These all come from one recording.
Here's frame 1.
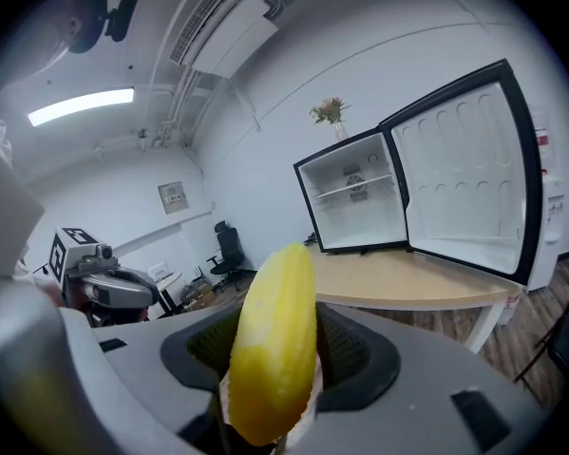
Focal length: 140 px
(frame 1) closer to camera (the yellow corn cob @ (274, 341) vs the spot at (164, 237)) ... yellow corn cob @ (274, 341)
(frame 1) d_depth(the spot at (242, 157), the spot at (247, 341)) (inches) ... 68.5
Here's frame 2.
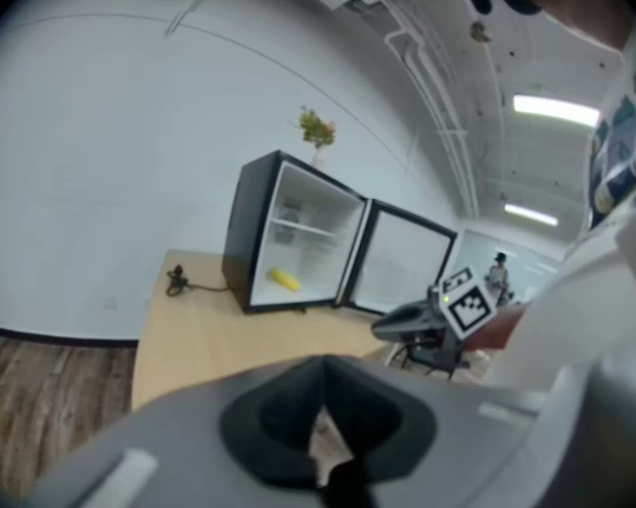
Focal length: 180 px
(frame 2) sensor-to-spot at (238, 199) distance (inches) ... 24.2
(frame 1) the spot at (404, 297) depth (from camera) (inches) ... 11.8
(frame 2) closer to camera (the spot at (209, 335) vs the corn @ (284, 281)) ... spot at (209, 335)
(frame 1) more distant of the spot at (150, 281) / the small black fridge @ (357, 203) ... small black fridge @ (357, 203)
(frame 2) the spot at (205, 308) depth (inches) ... 18.9
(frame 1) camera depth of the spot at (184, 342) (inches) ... 1.8
